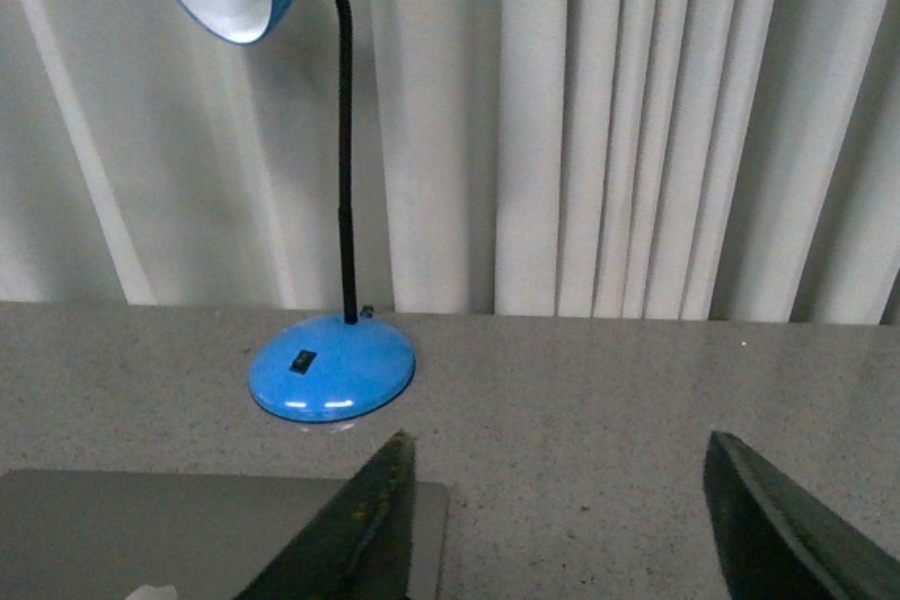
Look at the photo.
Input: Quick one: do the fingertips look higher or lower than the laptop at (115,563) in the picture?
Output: Higher.
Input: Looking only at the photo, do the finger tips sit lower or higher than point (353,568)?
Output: Higher.
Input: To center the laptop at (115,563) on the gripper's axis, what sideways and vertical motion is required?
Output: 23.6 cm to the left and 24.4 cm down.
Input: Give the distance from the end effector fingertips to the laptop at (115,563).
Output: 37.9 cm.
